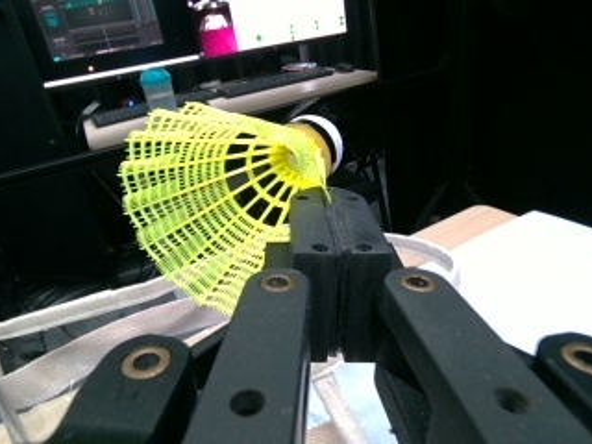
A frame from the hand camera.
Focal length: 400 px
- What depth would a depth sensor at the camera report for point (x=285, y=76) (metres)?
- ~1.56 m
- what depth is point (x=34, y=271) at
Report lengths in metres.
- ~1.65 m
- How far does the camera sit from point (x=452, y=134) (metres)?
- ~1.45 m
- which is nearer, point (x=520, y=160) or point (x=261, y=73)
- point (x=520, y=160)
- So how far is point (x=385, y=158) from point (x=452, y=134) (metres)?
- ~0.25 m
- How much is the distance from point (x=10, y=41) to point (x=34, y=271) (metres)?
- ~0.87 m
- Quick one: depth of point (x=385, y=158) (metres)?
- ~1.54 m
